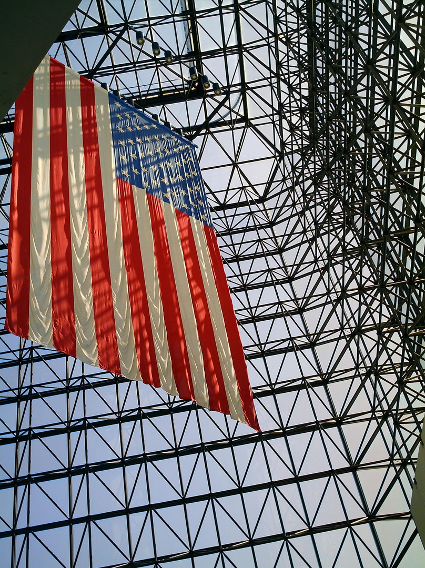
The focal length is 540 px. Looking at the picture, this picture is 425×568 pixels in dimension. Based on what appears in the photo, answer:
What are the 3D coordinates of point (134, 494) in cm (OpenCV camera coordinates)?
(-300, 816, 2072)

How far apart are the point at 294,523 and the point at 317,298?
8.97 metres

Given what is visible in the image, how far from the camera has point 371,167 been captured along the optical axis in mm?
15258

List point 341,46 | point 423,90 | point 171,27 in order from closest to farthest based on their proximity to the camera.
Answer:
point 341,46 < point 423,90 < point 171,27

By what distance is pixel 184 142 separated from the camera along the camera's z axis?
17.3 metres

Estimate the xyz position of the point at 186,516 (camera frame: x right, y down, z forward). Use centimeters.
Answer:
(-96, 870, 2005)

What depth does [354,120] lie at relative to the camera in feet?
48.9

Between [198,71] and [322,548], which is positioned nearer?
[322,548]

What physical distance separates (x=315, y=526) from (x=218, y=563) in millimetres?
3741

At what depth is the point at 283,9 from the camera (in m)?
19.3

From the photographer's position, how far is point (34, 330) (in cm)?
984

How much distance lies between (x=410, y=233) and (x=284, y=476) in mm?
10987

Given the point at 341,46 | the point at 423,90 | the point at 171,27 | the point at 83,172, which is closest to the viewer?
the point at 83,172

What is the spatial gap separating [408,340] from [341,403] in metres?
7.81

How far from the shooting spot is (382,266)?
572 inches

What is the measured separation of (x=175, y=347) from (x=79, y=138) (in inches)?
225

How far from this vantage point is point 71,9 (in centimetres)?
299

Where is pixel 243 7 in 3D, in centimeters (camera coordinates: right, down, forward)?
(122, -1095, 2120)

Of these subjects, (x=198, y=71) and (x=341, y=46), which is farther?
(x=198, y=71)

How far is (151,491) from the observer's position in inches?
815

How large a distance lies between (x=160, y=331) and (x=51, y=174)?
428 centimetres

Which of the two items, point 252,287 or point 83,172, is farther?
point 252,287

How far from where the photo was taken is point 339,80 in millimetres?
14945
